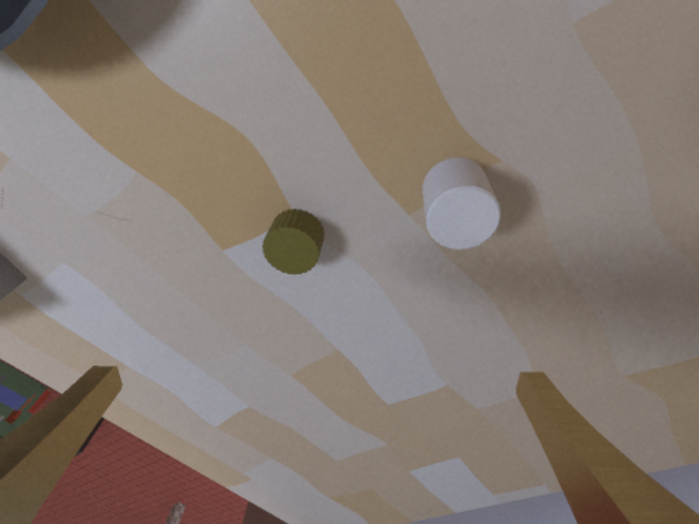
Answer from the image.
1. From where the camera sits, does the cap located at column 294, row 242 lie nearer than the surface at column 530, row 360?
Yep
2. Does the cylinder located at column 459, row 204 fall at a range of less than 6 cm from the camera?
Nope
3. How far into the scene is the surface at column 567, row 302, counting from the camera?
19.4 cm
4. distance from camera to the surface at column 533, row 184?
16.0 cm
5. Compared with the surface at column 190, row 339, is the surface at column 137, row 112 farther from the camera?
Nope
